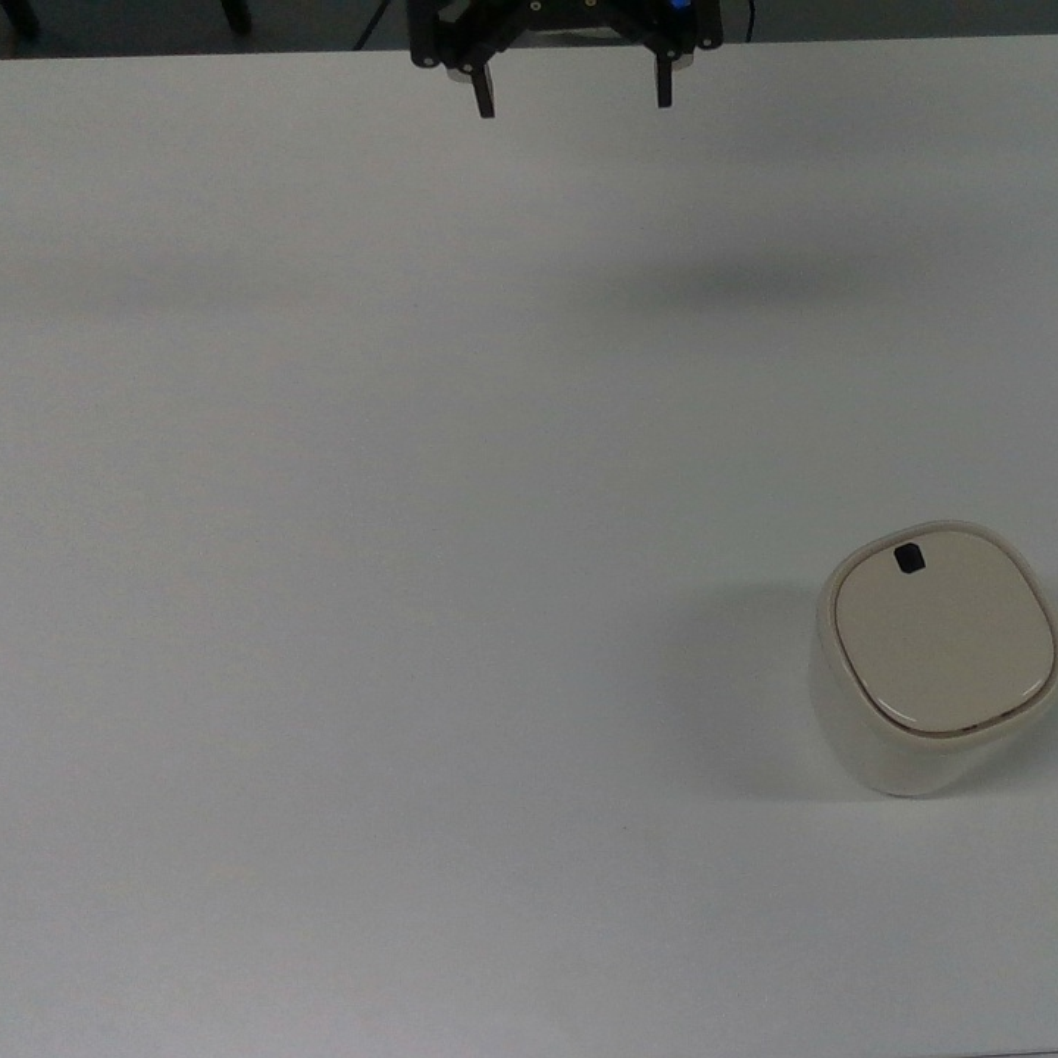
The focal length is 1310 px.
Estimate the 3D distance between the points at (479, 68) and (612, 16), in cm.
7.9
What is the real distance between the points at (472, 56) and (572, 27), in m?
0.052
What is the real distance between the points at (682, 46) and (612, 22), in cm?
4.8
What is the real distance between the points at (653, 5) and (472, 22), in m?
0.090
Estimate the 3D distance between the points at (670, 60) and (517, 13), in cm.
8.6
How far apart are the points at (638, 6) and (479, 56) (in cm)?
8.1
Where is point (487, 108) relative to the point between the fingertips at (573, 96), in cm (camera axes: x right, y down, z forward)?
-4.4, 1.1, -1.3
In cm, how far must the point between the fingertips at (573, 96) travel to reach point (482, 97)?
5.0
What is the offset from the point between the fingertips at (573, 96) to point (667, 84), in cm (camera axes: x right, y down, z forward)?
5.0, -0.2, -1.2
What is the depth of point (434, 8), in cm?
61.0
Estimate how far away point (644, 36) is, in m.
0.633
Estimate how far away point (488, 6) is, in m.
0.633
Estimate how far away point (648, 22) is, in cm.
63.3
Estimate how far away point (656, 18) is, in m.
0.657
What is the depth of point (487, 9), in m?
0.633
